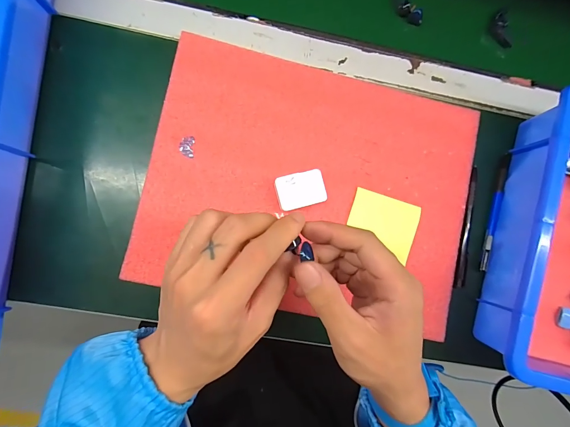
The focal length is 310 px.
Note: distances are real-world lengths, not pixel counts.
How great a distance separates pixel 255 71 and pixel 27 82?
21.9 centimetres

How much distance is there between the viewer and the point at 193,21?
1.139 feet

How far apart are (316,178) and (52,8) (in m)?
0.316

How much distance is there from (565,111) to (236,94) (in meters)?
0.325

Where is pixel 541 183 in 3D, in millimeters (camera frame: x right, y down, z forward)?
(251, -30, 309)

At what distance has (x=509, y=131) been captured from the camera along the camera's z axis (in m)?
0.377

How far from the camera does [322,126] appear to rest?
34.8 cm

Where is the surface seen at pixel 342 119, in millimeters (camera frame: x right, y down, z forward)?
(64, -105, 350)

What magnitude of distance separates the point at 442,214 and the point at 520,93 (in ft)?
0.603

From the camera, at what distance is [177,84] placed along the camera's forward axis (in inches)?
13.06

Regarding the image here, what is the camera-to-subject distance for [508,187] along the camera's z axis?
0.362 metres

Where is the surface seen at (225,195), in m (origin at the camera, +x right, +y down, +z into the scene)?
(-0.063, -0.019, 0.333)

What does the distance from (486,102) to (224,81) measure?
31.0cm

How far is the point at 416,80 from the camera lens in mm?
370

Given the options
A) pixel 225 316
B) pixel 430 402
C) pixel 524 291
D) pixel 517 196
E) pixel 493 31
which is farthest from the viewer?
pixel 493 31

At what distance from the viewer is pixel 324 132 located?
34.8 cm

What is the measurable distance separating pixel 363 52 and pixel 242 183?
208 millimetres

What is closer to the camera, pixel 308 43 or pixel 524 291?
pixel 524 291

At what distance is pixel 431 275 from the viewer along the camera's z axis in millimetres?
351

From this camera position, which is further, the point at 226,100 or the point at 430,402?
the point at 226,100

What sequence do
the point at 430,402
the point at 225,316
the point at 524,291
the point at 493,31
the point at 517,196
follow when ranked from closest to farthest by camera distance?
the point at 225,316 < the point at 430,402 < the point at 524,291 < the point at 517,196 < the point at 493,31

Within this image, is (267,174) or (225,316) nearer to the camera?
(225,316)

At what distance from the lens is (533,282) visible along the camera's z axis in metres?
0.289
